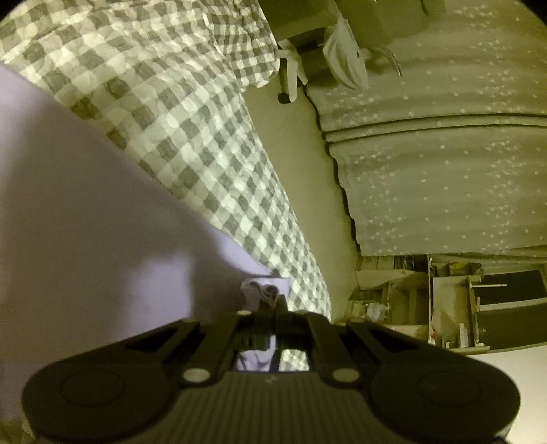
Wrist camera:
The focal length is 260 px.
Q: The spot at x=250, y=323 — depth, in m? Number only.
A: 0.111
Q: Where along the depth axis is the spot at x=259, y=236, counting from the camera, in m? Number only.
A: 0.303
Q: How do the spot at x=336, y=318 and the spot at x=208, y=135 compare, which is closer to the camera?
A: spot at x=208, y=135
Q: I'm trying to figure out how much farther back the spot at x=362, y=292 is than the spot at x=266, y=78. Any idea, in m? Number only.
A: 1.918
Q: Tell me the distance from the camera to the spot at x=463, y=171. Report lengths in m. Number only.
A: 1.423
